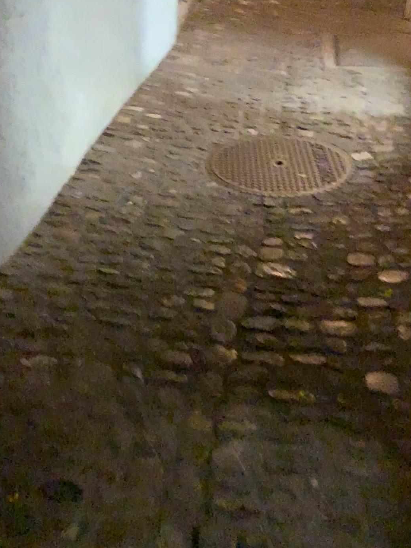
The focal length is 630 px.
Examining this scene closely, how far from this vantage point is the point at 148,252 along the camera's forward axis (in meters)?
2.37

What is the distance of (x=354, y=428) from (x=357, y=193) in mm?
1450

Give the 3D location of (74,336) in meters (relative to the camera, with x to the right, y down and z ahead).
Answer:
(-0.40, 0.19, 1.92)

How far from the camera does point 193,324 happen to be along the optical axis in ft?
6.58

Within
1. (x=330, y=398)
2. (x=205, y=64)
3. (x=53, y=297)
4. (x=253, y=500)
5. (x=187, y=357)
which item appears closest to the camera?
(x=253, y=500)

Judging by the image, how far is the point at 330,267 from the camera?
7.55 ft

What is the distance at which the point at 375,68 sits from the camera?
450 cm

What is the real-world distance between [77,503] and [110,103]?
2524 mm

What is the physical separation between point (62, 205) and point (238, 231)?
2.46ft

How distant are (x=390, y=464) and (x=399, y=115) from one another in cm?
261

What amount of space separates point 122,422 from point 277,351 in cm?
53

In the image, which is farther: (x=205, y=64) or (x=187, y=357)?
(x=205, y=64)

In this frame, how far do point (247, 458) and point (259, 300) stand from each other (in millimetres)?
684

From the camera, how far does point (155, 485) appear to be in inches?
58.4

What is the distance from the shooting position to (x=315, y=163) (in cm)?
312

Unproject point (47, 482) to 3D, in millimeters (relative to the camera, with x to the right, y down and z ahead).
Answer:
(-373, 492, 1475)

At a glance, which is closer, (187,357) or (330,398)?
(330,398)

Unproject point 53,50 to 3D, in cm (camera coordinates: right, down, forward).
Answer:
(-63, -92, 261)

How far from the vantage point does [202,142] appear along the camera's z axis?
10.9 ft

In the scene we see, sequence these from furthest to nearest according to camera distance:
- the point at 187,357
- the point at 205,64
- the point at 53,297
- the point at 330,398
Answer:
the point at 205,64
the point at 53,297
the point at 187,357
the point at 330,398

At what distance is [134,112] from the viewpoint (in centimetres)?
358

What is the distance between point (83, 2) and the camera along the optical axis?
9.61 ft
